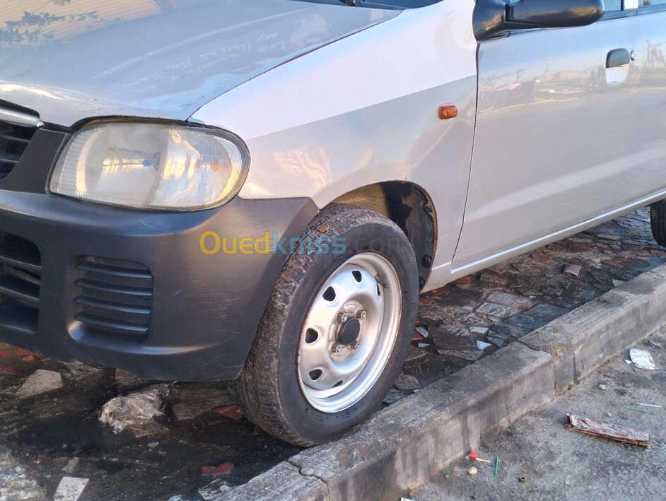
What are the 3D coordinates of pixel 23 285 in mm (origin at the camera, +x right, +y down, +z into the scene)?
(-848, 97, 2452)

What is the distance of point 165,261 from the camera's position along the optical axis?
2248mm

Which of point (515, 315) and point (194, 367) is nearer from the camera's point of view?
point (194, 367)

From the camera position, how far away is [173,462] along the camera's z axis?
2.81 m

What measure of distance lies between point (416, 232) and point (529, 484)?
2.95 ft

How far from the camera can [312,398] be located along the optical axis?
9.15 ft

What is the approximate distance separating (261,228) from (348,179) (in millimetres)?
362

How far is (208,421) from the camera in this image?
10.1 feet

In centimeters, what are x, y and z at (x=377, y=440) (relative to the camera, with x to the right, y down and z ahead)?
(13, 58, 277)

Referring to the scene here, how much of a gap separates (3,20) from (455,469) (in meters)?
2.11

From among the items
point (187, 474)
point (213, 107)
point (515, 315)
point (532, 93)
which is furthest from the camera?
point (515, 315)

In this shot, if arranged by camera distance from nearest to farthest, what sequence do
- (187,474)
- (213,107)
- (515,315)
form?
(213,107) < (187,474) < (515,315)

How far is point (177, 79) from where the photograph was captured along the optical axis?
7.81ft

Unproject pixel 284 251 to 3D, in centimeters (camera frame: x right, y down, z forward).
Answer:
(-13, 0, 245)

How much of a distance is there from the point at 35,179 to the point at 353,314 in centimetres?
105

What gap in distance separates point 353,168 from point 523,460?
122 cm

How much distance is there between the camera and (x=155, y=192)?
2.28 m

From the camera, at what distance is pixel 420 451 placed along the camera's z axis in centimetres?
287

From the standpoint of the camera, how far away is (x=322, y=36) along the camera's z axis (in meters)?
2.65

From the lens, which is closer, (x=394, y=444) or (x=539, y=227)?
(x=394, y=444)

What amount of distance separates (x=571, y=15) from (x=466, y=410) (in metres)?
1.39

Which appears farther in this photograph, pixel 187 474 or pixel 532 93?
pixel 532 93

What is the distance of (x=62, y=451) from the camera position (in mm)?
2804
